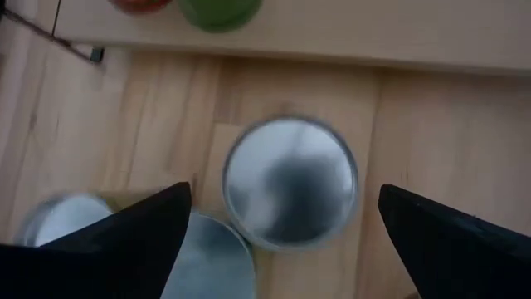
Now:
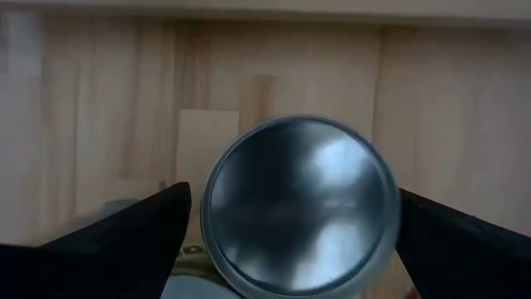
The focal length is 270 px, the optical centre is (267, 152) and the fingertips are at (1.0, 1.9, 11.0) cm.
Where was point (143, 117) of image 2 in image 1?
[188, 126]
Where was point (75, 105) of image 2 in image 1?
[141, 115]
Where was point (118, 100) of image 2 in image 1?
[171, 113]
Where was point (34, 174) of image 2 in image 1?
[103, 159]
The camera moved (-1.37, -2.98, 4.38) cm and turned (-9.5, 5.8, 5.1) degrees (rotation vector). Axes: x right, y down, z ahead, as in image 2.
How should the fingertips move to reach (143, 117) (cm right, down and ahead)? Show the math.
Same point in image 1: (188, 126)
Lens distortion: small
Without the rotation = (188, 126) rotated by (9.5, -5.8, -5.1) degrees = (150, 87)
Shift in y = 87 − 117 = -30 px
Pixels from centre = 87 − 152 = -65 px
Depth = (focal length × move down − pixels from centre × move ahead) ÷ shift = (270 × (-2.98) − (-65) × 4.38) ÷ (-30) = (-804.6 − (-284.7)) ÷ (-30) = -519.9 ÷ (-30) = 17.3 cm
Right of the camera = (x − centre x) × depth ÷ focal length = (143 − 267) × 17.3 ÷ 270 = -7.9 cm
Down from the camera = (y − centre y) × depth ÷ focal length = (117 − 152) × 17.3 ÷ 270 = -2.2 cm
From the fingertips = (right, down, depth) − fingertips = (-7.9, -2.2, 17.3) − (1.0, 1.9, 11.0) = (-8.9, -4.1, 6.3) cm
Between the fingers? no
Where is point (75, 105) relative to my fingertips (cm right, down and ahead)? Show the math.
Same point in image 1: (141, 115)
Lens distortion: small
Without the rotation = (141, 115) rotated by (9.5, -5.8, -5.1) degrees = (95, 78)
Shift in y = 78 − 105 = -27 px
Pixels from centre = 78 − 152 = -74 px
Depth = (focal length × move down − pixels from centre × move ahead) ÷ shift = (270 × (-2.98) − (-74) × 4.38) ÷ (-27) = (-804.6 − (-324.12)) ÷ (-27) = -480.48 ÷ (-27) = 17.8 cm
Right of the camera = (x − centre x) × depth ÷ focal length = (75 − 267) × 17.8 ÷ 270 = -12.7 cm
Down from the camera = (y − centre y) × depth ÷ focal length = (105 − 152) × 17.8 ÷ 270 = -3.1 cm
From the fingertips = (right, down, depth) − fingertips = (-12.7, -3.1, 17.8) − (1.0, 1.9, 11.0) = (-13.7, -5.0, 6.8) cm
Between the fingers? no
